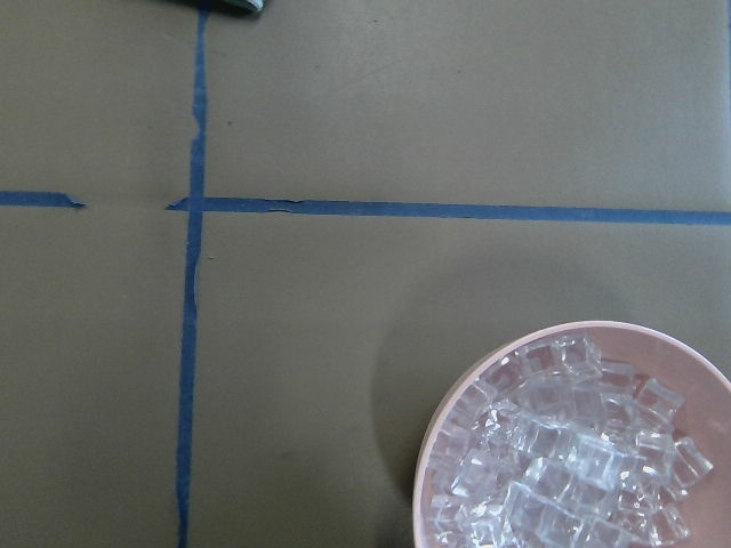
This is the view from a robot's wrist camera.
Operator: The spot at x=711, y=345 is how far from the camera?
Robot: 39.5cm
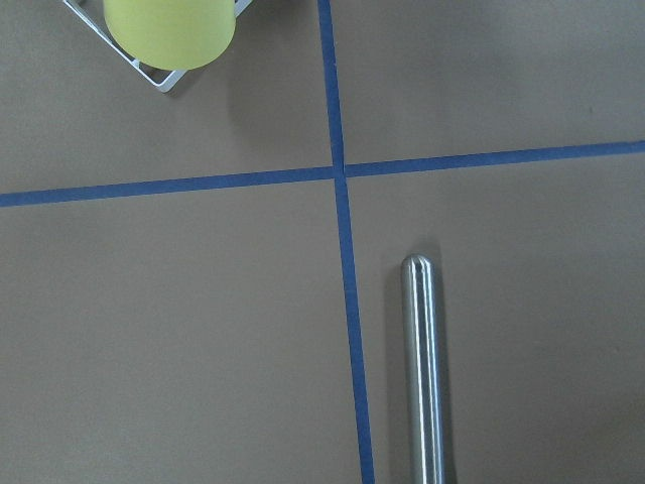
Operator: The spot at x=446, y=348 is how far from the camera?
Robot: 36.7cm
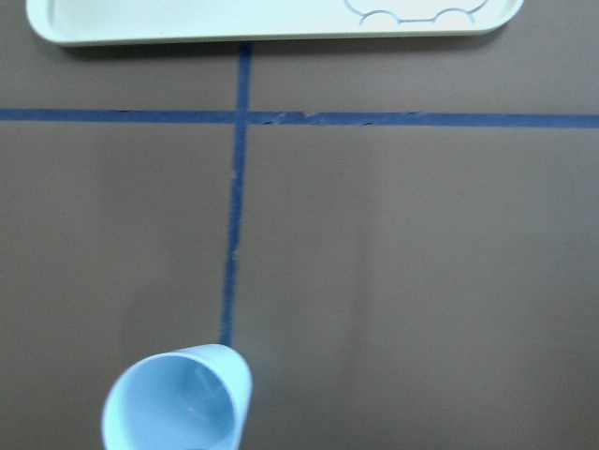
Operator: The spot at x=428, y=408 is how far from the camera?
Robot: 32.8cm
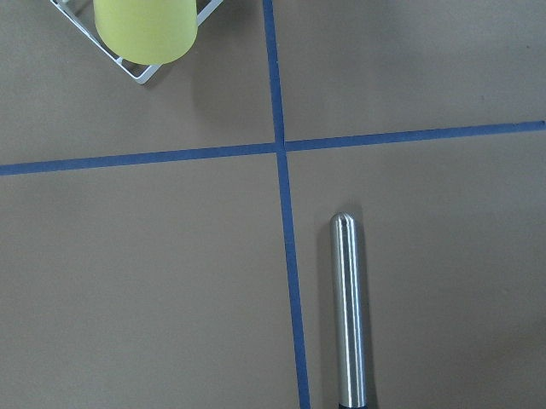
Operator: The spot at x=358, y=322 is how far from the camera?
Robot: 36.9cm
